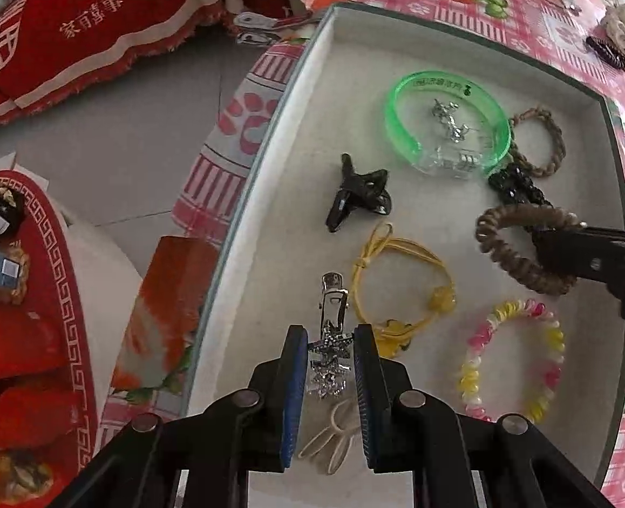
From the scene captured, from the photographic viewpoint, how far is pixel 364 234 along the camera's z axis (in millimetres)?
161

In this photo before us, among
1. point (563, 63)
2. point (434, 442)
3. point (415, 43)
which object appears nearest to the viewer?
point (434, 442)

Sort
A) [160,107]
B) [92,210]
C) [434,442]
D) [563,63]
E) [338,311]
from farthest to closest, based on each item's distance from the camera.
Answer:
[160,107]
[92,210]
[563,63]
[338,311]
[434,442]

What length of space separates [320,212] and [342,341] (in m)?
0.064

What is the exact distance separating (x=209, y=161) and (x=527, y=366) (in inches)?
7.95

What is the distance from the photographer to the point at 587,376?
0.135 meters

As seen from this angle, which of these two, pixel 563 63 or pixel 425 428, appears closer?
pixel 425 428

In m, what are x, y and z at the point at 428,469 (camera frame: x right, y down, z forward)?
(0.023, 0.043, 0.054)

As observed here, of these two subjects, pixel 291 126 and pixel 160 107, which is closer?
pixel 291 126

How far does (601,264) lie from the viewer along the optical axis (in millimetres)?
92

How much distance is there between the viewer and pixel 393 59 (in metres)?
0.194

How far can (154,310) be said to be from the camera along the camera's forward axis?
0.466ft

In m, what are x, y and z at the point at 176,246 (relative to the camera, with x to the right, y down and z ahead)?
(-0.066, -0.003, 0.153)

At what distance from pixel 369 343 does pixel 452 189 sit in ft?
0.347

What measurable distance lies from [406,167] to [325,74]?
0.084 metres

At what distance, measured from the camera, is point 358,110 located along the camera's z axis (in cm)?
18.3

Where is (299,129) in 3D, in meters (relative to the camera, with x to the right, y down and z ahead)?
(-0.008, -0.071, 0.181)

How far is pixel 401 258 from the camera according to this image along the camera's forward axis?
0.516ft

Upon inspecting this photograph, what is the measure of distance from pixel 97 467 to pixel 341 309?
11.5 centimetres

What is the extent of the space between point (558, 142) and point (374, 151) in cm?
13.6

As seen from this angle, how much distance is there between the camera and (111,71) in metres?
0.783

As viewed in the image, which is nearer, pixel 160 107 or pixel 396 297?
pixel 396 297

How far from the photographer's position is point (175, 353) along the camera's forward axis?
0.146 m
